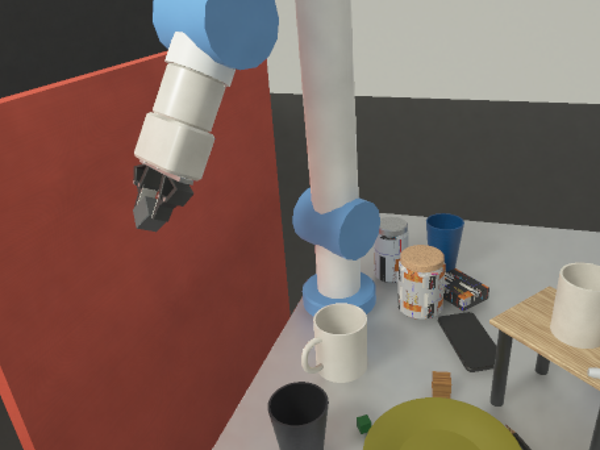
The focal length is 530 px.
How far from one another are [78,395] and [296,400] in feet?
1.064

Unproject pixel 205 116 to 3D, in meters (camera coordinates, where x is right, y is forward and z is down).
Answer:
(-0.115, 0.662, -0.133)

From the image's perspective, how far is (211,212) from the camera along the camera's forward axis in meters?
1.112

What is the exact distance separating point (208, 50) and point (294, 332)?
520mm

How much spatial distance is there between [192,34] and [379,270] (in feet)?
1.994

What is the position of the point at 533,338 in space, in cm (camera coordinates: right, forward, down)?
(30.3, 66.4, 14.8)

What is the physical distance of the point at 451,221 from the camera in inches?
42.44

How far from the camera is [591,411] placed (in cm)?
73.1

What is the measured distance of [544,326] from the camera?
0.684 meters

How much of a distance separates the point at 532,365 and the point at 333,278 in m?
0.363

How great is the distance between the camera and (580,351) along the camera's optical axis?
0.635 m

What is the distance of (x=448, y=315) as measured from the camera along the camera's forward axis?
37.25 inches

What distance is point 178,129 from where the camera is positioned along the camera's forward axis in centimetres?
63.8

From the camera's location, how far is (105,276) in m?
0.826

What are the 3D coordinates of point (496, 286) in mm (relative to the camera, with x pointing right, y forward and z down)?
(393, 1030, 123)

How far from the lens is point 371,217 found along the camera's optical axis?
91.9 cm
